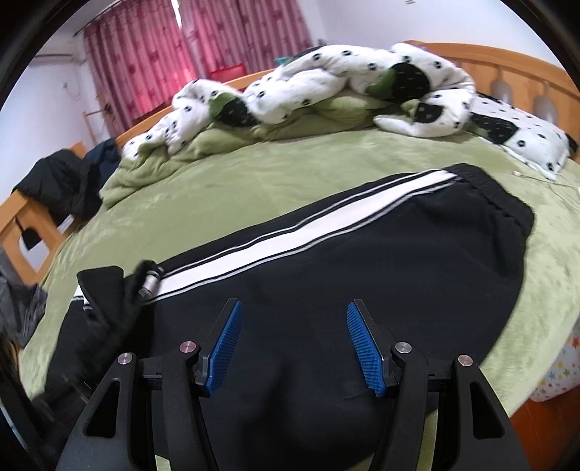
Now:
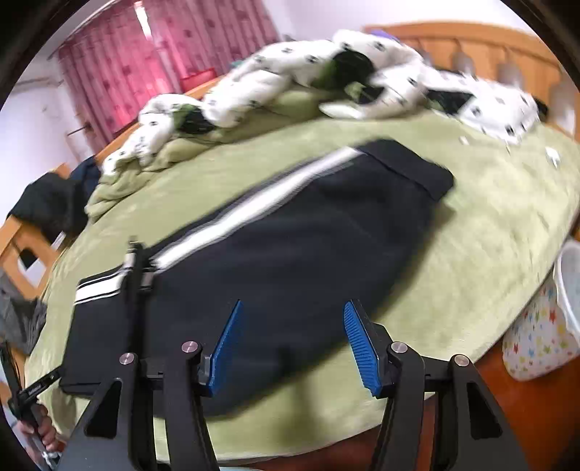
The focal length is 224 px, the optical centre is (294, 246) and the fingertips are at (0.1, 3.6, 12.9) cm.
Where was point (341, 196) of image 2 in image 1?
[441, 218]
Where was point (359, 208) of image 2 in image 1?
[460, 233]
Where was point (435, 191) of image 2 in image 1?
[526, 227]
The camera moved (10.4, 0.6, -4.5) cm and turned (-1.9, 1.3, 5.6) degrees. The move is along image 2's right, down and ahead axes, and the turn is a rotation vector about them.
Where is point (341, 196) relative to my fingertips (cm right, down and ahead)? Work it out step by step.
In image 1: (441, 218)
Lens distortion: too large to triangulate
Depth ≈ 24.9 cm
Right of the camera ≈ 5.5 cm
Down from the camera ≈ -5.7 cm
Offset = (right, down, depth) - fingertips = (5.5, -5.7, 24.9) - (0.1, 3.6, 12.9) = (5.4, -9.3, 12.0) cm
Would the fingertips close on that exact spot? no
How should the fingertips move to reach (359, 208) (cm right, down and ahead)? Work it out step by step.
In image 1: (460, 233)
Lens distortion: too large to triangulate
Depth ≈ 23.1 cm
Right of the camera ≈ 7.0 cm
Down from the camera ≈ -4.1 cm
Offset = (right, down, depth) - fingertips = (7.0, -4.1, 23.1) - (0.1, 3.6, 12.9) = (6.9, -7.7, 10.2) cm
Would the fingertips close on that exact spot? no
